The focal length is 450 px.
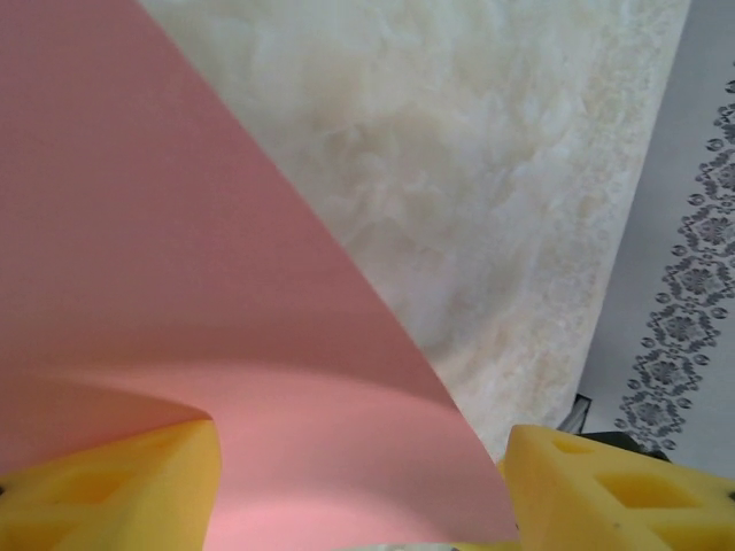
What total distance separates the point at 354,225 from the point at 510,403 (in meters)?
0.252

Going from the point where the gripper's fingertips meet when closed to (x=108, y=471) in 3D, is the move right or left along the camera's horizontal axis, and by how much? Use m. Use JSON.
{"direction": "left", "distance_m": 0.040}

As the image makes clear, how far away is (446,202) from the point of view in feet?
0.623

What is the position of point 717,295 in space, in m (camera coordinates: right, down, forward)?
(0.414, 0.019, 0.517)

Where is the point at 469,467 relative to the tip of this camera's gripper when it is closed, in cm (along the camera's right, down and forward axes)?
(2.9, 1.8, 3.0)

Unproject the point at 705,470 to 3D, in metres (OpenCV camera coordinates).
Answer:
(0.429, 0.237, 0.555)

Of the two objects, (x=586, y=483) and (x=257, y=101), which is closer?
(x=586, y=483)

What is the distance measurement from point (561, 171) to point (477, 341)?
121mm

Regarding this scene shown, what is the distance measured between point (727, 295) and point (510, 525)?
0.542 metres

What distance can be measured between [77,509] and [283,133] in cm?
9.3

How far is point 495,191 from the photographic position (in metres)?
0.221

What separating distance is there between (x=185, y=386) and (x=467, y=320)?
180 mm

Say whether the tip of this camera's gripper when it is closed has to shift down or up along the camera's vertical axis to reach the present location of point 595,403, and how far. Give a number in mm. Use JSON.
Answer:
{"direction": "down", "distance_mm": 139}

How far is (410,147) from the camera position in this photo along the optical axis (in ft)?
0.528

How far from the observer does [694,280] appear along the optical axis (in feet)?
1.731

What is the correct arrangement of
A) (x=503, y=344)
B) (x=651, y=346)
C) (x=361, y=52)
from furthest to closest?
1. (x=651, y=346)
2. (x=503, y=344)
3. (x=361, y=52)

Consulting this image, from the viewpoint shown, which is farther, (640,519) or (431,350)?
(431,350)

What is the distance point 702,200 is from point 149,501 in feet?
2.045

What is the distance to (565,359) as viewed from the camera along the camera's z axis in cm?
43.9

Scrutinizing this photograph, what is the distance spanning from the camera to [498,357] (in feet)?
0.962

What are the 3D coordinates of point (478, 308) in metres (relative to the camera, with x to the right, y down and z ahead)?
(0.064, 0.016, 0.247)

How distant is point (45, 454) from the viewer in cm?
8.1

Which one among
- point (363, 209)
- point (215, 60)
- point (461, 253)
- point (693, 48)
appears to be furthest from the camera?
point (693, 48)

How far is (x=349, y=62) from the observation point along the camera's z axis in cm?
12.9

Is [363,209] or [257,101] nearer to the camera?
[257,101]

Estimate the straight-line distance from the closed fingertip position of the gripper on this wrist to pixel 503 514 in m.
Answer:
0.060

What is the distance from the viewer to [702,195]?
50.8 cm
